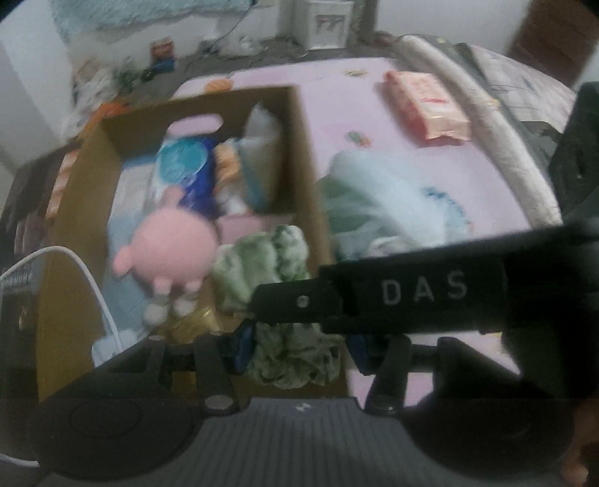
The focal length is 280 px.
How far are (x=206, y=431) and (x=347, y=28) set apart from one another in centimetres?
189.0

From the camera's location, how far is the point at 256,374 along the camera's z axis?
0.135 metres

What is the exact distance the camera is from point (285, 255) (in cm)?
14.8

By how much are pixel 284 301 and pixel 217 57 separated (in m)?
1.766

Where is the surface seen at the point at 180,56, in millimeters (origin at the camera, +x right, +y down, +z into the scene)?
(-780, -1286, 1320)

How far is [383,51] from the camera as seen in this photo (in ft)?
4.718

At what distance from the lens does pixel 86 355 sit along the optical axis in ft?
0.777

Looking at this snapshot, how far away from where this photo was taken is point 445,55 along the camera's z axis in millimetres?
447

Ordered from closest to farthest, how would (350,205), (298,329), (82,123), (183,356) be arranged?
(183,356)
(298,329)
(350,205)
(82,123)

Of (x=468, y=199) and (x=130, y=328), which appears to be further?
(x=468, y=199)

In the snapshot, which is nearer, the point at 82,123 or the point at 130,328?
the point at 130,328

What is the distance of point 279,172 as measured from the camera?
33.5 cm

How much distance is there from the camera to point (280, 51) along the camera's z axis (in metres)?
1.338

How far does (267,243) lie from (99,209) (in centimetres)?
30.1

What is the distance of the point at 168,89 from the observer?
1.164 m

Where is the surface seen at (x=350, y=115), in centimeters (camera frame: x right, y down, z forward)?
(8.5, -25.1, 44.6)

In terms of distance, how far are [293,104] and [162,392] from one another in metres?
0.307

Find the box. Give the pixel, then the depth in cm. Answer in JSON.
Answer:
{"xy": [307, 168], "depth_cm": 24.3}
